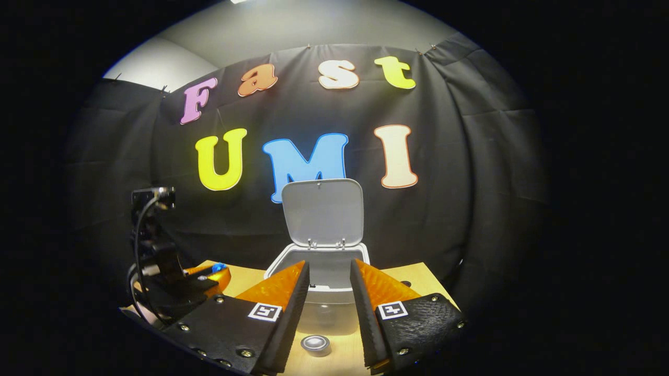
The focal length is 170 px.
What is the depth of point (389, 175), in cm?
64.9
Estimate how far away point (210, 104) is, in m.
0.583
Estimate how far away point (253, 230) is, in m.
0.671
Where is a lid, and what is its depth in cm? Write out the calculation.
Pixel: (321, 201)
Edges: (284, 217), (363, 210)
Apparent size = √((363 - 284)² + (217 - 210)²) = 79 px
Real size ≈ 20.0 cm
Distance from the camera = focal length × real size / apparent size = 170 × 20.0 / 79 = 43.0 cm
